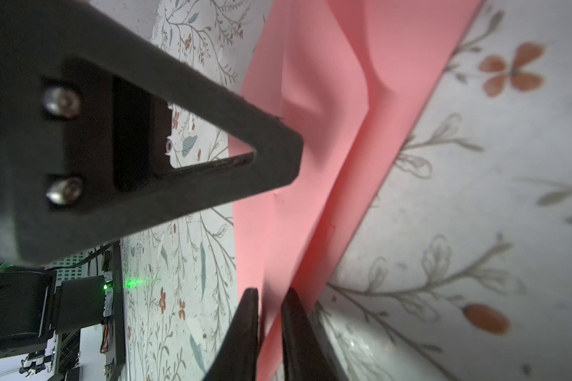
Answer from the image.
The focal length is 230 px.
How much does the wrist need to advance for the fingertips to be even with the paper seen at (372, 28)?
2.3 centimeters.
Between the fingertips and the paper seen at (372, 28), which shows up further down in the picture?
The fingertips.
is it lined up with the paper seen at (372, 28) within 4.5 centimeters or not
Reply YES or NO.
NO.
